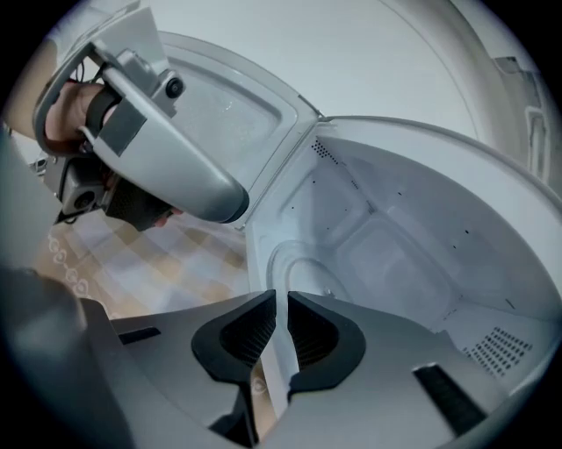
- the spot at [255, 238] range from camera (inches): 8.3
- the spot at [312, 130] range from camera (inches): 6.5
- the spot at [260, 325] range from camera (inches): 3.3
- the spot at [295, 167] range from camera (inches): 7.5
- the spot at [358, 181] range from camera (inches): 8.6
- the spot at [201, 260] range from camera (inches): 6.5
